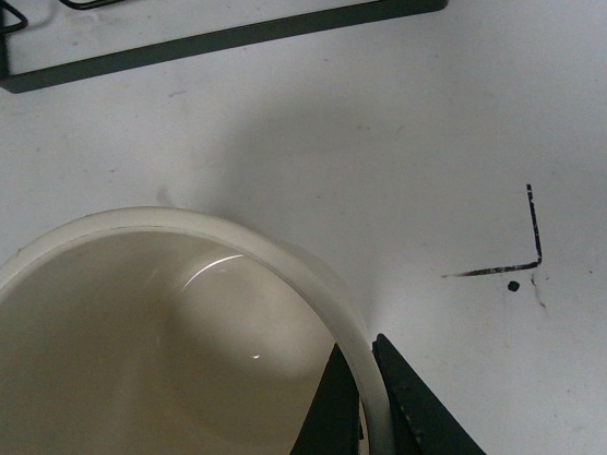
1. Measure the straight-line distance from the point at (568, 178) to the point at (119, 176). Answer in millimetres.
roughly 202 mm
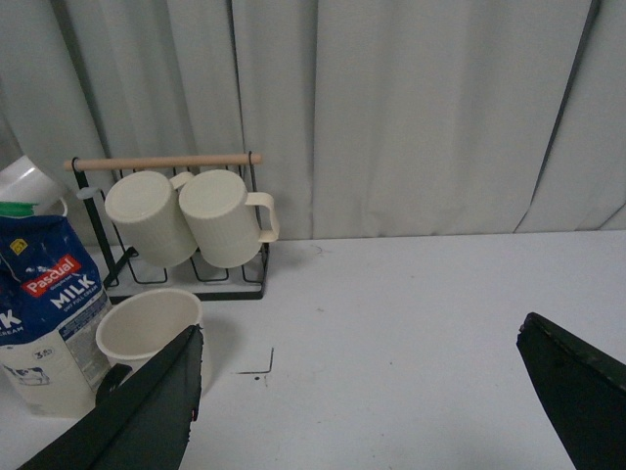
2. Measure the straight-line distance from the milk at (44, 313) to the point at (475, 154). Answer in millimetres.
roughly 527 mm
